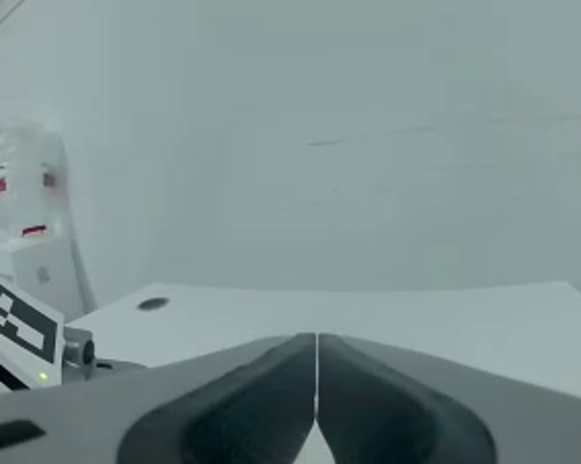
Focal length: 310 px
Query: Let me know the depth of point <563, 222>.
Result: Point <563, 222> sits about 62.4 centimeters away.
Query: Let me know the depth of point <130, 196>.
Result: Point <130, 196> sits about 104.3 centimeters away.
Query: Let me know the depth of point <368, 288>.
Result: Point <368, 288> sits about 83.8 centimeters away.
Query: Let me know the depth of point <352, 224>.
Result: Point <352, 224> sits about 81.0 centimeters away.
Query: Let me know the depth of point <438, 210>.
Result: Point <438, 210> sits about 72.8 centimeters away.
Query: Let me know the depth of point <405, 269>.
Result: Point <405, 269> sits about 79.2 centimeters away.
